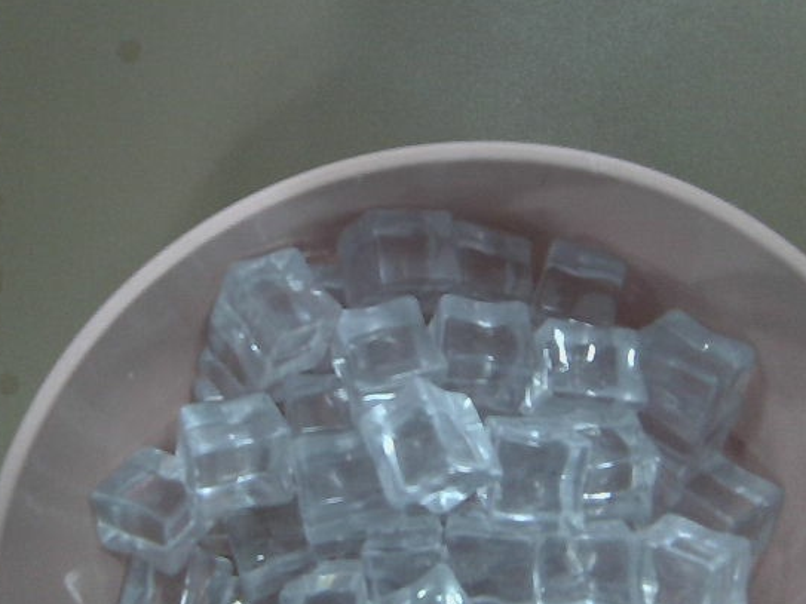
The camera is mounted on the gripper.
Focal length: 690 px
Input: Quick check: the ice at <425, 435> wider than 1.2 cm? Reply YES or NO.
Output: YES.
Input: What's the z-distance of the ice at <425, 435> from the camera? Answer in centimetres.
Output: 16.3 cm.
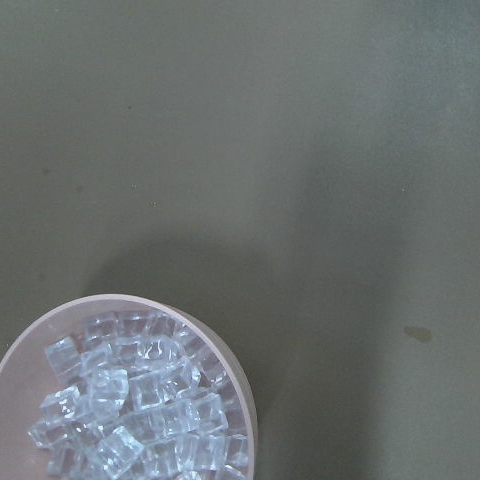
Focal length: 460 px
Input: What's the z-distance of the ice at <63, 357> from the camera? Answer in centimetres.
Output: 35.2 cm.
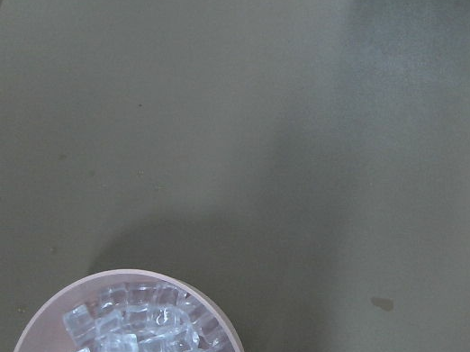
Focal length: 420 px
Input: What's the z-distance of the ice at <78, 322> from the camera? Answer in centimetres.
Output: 36.3 cm.
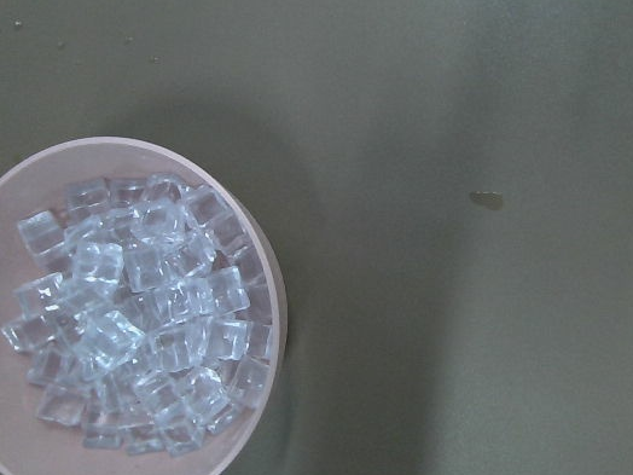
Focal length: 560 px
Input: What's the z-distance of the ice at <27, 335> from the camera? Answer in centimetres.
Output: 34.5 cm.
